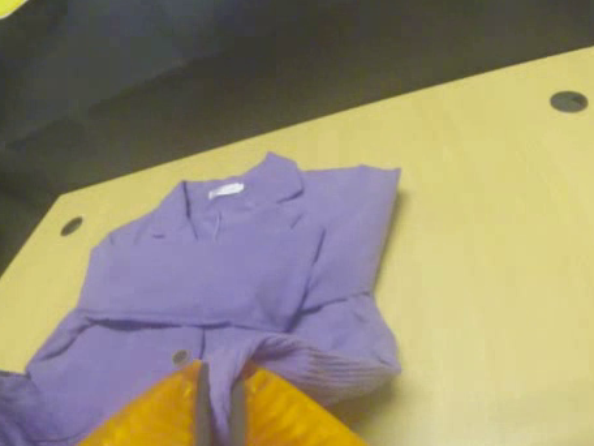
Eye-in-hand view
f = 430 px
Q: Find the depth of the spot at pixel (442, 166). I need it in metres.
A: 0.459m.
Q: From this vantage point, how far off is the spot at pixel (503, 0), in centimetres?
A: 47.9cm.
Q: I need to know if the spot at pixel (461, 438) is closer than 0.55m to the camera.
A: Yes.
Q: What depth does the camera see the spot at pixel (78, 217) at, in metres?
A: 0.717m.
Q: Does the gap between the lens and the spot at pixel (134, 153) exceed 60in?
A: No.
